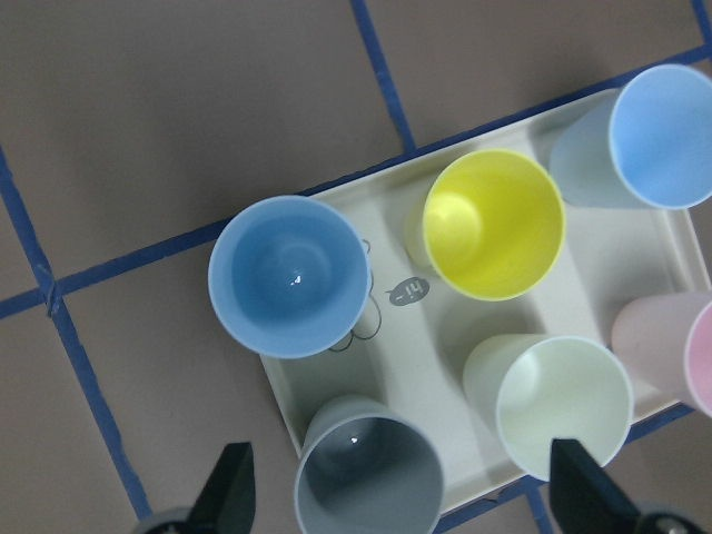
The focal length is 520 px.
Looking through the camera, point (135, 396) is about 32 centimeters away.
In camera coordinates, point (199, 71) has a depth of 32 centimeters.
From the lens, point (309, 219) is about 28 centimeters away.
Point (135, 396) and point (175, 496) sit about 7 centimeters from each other.
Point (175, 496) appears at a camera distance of 32 centimeters.
